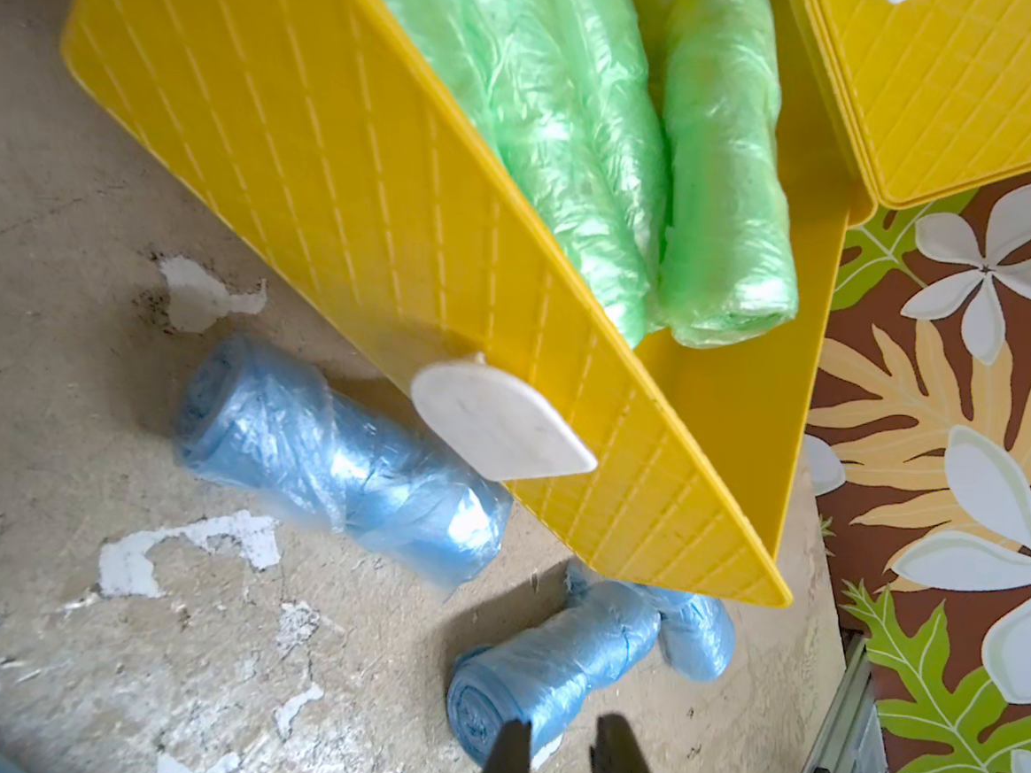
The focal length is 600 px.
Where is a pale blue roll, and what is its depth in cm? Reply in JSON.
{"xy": [367, 480], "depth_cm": 17.5}
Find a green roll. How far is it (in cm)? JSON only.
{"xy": [727, 277], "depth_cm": 16.0}
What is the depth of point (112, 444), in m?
0.15
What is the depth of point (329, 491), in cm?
16.4
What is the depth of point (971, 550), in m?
0.60
